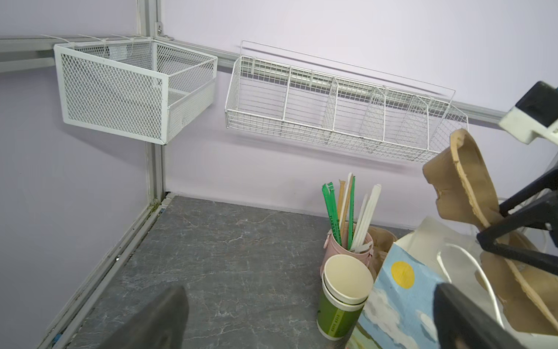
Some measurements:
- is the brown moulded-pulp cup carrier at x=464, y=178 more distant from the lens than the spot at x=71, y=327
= No.
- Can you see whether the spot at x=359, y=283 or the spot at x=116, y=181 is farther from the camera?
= spot at x=116, y=181
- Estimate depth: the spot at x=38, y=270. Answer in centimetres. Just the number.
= 44.7
